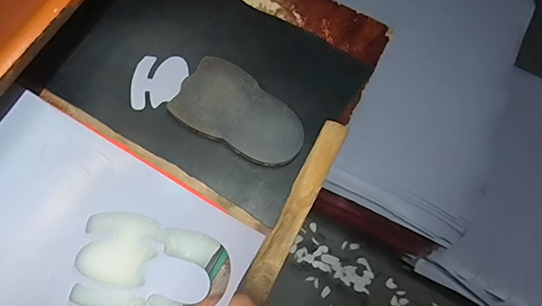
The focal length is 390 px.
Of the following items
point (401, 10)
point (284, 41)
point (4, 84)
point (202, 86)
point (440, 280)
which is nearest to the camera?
point (4, 84)

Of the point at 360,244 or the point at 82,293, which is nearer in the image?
the point at 82,293

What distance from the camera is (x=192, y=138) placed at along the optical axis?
0.55 m

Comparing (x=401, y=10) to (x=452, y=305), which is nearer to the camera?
(x=452, y=305)

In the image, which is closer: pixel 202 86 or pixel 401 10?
pixel 202 86

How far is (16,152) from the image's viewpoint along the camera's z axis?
0.45 m

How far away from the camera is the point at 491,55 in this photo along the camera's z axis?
67.92 inches

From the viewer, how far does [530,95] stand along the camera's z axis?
5.811ft

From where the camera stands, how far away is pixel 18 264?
1.385 ft

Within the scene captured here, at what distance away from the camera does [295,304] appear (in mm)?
1355

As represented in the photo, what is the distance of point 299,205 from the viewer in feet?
1.75

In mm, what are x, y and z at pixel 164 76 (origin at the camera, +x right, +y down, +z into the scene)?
(-160, -113, 567)

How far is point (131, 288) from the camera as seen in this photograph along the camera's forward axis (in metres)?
0.44

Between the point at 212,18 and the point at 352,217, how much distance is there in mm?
805

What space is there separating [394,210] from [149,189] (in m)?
0.79

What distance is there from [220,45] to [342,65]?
193mm

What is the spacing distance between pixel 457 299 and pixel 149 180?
4.470 ft

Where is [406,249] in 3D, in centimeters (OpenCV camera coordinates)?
(40.7, 29.3, 127.2)

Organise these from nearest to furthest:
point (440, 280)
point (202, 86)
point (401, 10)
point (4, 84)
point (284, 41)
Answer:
point (4, 84) → point (202, 86) → point (284, 41) → point (440, 280) → point (401, 10)

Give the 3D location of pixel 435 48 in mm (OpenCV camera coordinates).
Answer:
(699, -451, 1789)

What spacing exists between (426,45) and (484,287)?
3.274 ft

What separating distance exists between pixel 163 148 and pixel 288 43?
25.6cm

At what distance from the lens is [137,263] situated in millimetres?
449
